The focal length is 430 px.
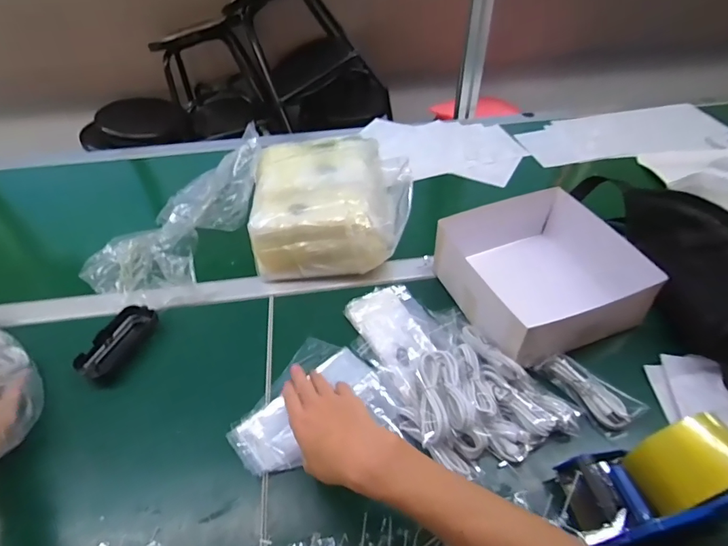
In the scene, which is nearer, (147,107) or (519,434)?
(519,434)

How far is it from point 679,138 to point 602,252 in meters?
0.589

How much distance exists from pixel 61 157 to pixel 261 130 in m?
1.357

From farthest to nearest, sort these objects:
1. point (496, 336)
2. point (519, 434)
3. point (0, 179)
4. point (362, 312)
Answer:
point (0, 179)
point (362, 312)
point (496, 336)
point (519, 434)

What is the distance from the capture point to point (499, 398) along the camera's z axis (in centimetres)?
47.7

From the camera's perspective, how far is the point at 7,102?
1.996 meters

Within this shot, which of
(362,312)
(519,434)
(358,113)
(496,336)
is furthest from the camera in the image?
(358,113)

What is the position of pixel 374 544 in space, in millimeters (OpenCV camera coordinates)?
(10, 256, 406)

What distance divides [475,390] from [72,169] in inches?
99.86

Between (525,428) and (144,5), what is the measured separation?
2.335 metres

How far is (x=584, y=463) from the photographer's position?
0.412 metres

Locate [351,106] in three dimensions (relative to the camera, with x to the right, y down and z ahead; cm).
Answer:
(-4.4, -58.8, 151.5)

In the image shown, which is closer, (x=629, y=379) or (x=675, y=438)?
(x=675, y=438)

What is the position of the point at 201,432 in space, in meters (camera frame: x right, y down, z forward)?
(-0.248, 0.244, 0.656)

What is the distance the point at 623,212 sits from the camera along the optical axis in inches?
25.74

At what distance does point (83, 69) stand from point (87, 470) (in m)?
2.168

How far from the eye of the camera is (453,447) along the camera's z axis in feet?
1.485

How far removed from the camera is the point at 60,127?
7.064 ft

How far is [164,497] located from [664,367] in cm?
67.5

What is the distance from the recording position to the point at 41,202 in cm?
226.8

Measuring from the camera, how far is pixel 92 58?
2034mm

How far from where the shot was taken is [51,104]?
6.861ft

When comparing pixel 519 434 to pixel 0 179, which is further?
pixel 0 179
